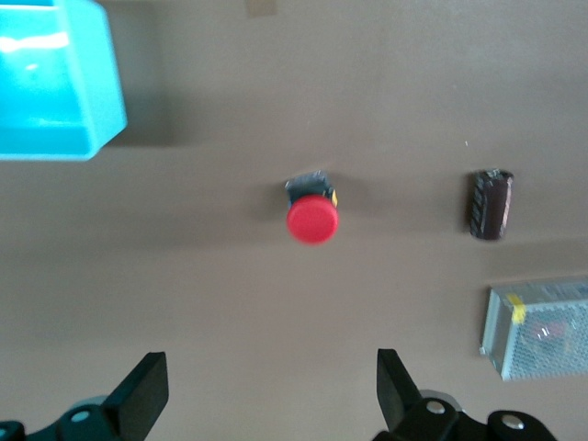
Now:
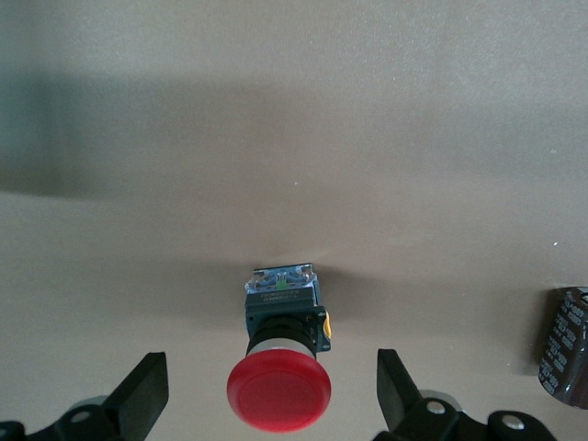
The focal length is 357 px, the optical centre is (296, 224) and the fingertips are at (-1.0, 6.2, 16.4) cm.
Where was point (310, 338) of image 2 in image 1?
[326, 198]
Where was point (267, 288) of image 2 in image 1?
[298, 182]
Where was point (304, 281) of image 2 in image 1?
[319, 176]
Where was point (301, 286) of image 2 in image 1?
[318, 178]
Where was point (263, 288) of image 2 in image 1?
[295, 183]
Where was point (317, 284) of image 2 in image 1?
[327, 177]
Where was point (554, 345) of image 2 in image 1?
[474, 207]
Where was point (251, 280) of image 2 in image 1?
[288, 182]
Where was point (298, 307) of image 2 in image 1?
[317, 187]
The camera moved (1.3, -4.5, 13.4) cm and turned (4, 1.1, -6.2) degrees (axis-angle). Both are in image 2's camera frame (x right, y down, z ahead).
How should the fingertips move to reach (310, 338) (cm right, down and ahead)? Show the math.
In image 1: (326, 198)
Lens distortion: small
With the camera's turn undone = (326, 198) rotated by (-4, -1.1, 6.2) degrees = (320, 226)
Parallax in y = 226 - 338 = -112 px
Pixels from centre = 226 - 224 = 2 px
Depth = (focal length × move down - pixels from centre × move ahead) / parallax = (357 × (-4.5) - 2 × 13.4) / (-112) = (-1606.5 - 26.8) / (-112) = -1633.3 / (-112) = 14.6 cm
Right of the camera = (x - centre x) × depth / focal length = (310 - 296) × 14.6 / 357 = 0.6 cm
Down from the camera = (y - centre y) × depth / focal length = (338 - 224) × 14.6 / 357 = 4.7 cm
From the fingertips = (right, down, depth) - fingertips = (0.6, 4.7, 14.6) - (-1.0, 6.2, 16.4) = (1.6, -1.5, -1.8) cm
Between the fingers? maybe
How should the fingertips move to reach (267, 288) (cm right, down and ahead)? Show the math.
In image 1: (298, 182)
Lens distortion: small
With the camera's turn undone = (298, 182) rotated by (-4, -1.1, 6.2) degrees = (294, 207)
Parallax in y = 207 - 288 = -81 px
Pixels from centre = 207 - 224 = -17 px
Depth = (focal length × move down - pixels from centre × move ahead) / parallax = (357 × (-4.5) - (-17) × 13.4) / (-81) = (-1606.5 - (-227.8)) / (-81) = -1378.7 / (-81) = 17.0 cm
Right of the camera = (x - centre x) × depth / focal length = (267 - 296) × 17.0 / 357 = -1.4 cm
Down from the camera = (y - centre y) × depth / focal length = (288 - 224) × 17.0 / 357 = 3.0 cm
From the fingertips = (right, down, depth) - fingertips = (-1.4, 3.0, 17.0) - (-1.0, 6.2, 16.4) = (-0.4, -3.2, 0.6) cm
Between the fingers? no
